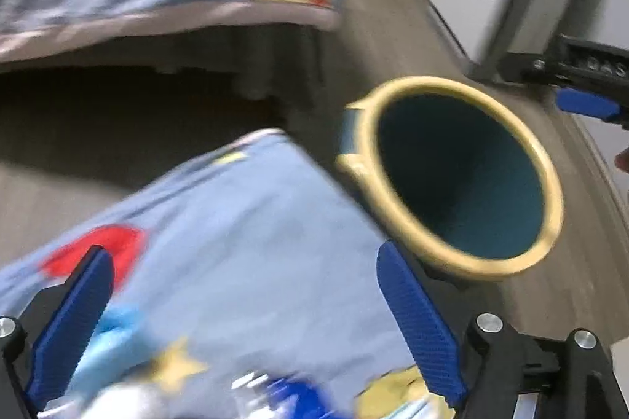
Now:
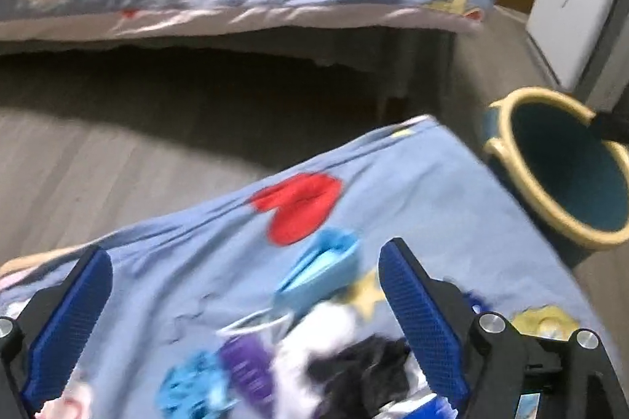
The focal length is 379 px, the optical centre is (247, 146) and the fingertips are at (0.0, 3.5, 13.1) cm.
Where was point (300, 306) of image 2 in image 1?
[88, 390]
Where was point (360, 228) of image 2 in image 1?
[163, 291]
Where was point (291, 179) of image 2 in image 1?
[84, 236]
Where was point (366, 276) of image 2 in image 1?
[170, 348]
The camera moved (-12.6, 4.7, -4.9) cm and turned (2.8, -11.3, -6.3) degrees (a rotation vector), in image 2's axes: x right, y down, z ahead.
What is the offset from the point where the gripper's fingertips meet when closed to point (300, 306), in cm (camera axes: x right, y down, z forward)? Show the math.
Same point in image 1: (88, 390)
Lens distortion: too large to triangulate
Estimated depth: about 25.8 cm
Right of the camera: about 3.9 cm
Down from the camera: about 11.8 cm
From the fingertips = (right, down, depth) - fingertips = (3.9, 11.8, 25.8) - (0.0, 3.5, 13.1) = (3.9, 8.3, 12.7) cm
Would the fingertips close on that exact spot? no
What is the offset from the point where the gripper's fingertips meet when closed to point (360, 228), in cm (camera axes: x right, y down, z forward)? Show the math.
Same point in image 1: (163, 291)
Lens distortion: too large to triangulate
Estimated depth: about 33.3 cm
Right of the camera: about 10.5 cm
Down from the camera: about 7.5 cm
From the fingertips = (right, down, depth) - fingertips = (10.5, 7.5, 33.3) - (0.0, 3.5, 13.1) = (10.5, 4.0, 20.2) cm
Would the fingertips close on that exact spot? no
